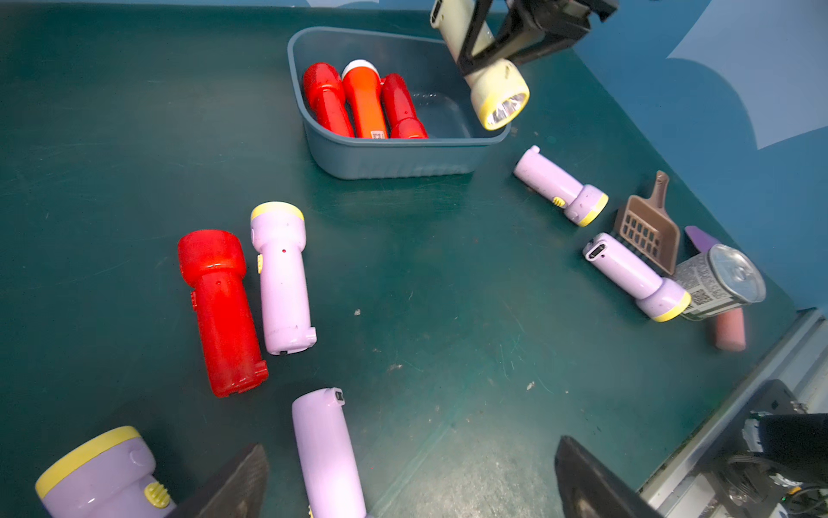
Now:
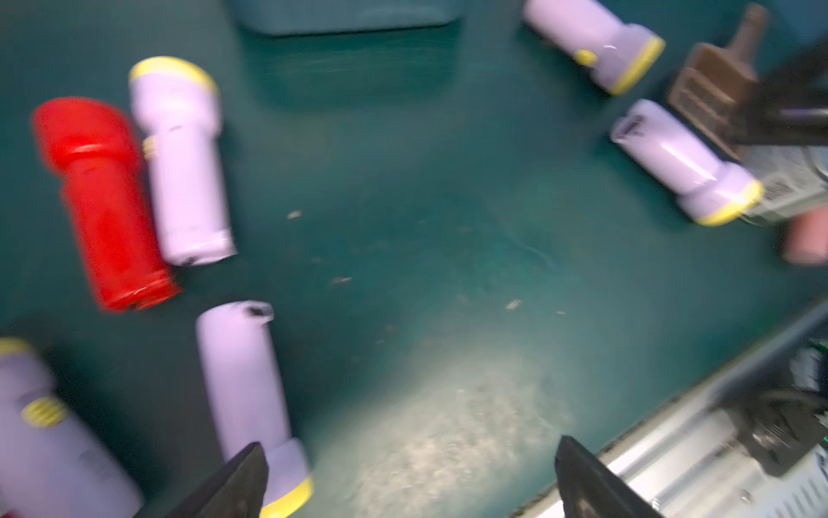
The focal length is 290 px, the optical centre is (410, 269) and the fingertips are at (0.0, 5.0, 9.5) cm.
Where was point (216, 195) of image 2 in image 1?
[305, 299]
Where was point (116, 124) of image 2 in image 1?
[236, 247]
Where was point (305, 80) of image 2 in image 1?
[363, 209]
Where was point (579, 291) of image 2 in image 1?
[577, 374]
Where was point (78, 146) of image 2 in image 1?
[209, 264]
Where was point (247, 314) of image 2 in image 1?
[332, 399]
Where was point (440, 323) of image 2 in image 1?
[475, 403]
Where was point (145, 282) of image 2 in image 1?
[249, 373]
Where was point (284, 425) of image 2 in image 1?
[361, 502]
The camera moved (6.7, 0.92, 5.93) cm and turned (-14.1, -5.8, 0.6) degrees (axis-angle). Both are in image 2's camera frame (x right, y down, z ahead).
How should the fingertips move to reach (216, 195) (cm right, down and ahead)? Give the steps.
In image 1: (305, 299)
Lens distortion: small
With the camera's turn undone = (305, 299) rotated by (14.1, 5.8, -0.6) degrees = (337, 228)
Parallax in x = 337 - 216 = 121 px
Pixels from centre = 337 - 410 = -73 px
Depth = (focal length * move right - pixels from centre * move ahead) / parallax = (290 * 6.7 - (-73) * 5.93) / 121 = (1943 - (-432.89)) / 121 = 2375.89 / 121 = 19.6 cm
Right of the camera: about -13.1 cm
Down from the camera: about -4.7 cm
Offset = (right, down, depth) - fingertips = (-13.1, -4.7, 19.6) - (0.0, 5.0, 9.5) = (-13.1, -9.7, 10.1) cm
Would closing now pinch that exact spot? no
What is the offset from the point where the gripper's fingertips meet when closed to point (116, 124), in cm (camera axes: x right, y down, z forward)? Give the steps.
In image 1: (236, 247)
Lens distortion: small
With the camera's turn undone = (236, 247) rotated by (14.1, 5.8, -0.6) degrees = (266, 177)
Parallax in x = 266 - 116 = 150 px
Pixels from centre = 266 - 410 = -144 px
Depth = (focal length * move right - pixels from centre * move ahead) / parallax = (290 * 6.7 - (-144) * 5.93) / 150 = (1943 - (-853.92)) / 150 = 2796.92 / 150 = 18.6 cm
Right of the camera: about -18.9 cm
Down from the camera: about -8.8 cm
Offset = (right, down, depth) - fingertips = (-18.9, -8.8, 18.6) - (0.0, 5.0, 9.5) = (-18.9, -13.8, 9.1) cm
Would closing now pinch that exact spot? no
